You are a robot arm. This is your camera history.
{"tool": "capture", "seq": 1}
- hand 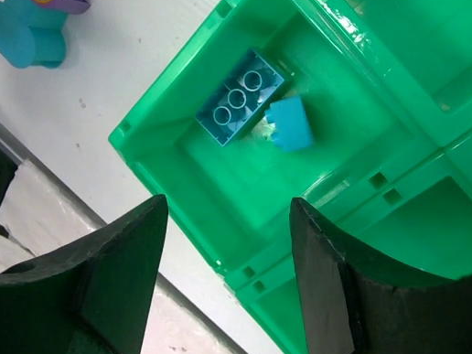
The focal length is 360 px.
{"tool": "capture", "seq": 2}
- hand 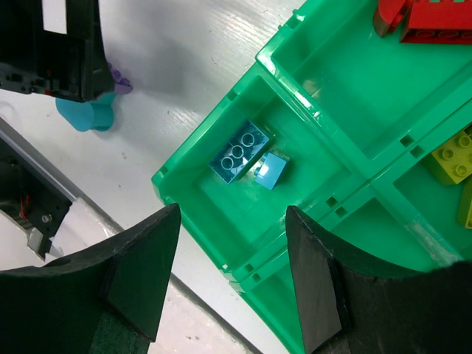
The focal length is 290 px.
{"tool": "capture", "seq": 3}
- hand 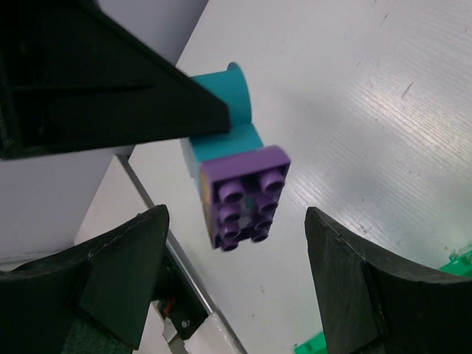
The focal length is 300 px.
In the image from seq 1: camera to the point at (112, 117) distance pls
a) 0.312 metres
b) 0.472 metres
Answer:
a) 0.312 metres
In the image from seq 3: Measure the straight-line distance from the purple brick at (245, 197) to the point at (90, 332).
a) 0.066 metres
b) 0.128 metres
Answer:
a) 0.066 metres
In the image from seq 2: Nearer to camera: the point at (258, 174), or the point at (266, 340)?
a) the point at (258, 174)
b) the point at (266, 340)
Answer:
a) the point at (258, 174)
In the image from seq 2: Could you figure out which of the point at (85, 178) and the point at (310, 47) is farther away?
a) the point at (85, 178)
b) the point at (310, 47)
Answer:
a) the point at (85, 178)
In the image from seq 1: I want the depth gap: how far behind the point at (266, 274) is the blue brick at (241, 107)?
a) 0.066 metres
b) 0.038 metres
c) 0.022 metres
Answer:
b) 0.038 metres
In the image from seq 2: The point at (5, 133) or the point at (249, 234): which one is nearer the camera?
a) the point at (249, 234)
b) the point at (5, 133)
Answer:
a) the point at (249, 234)
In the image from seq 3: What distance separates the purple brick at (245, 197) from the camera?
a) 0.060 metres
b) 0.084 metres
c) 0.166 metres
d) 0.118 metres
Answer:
d) 0.118 metres
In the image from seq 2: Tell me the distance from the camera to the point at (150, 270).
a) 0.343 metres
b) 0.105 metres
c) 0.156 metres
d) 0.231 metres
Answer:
b) 0.105 metres
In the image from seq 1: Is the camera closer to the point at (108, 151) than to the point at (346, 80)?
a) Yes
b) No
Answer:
b) No
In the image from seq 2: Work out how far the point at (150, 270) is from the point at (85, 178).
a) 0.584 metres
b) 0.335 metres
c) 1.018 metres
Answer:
b) 0.335 metres
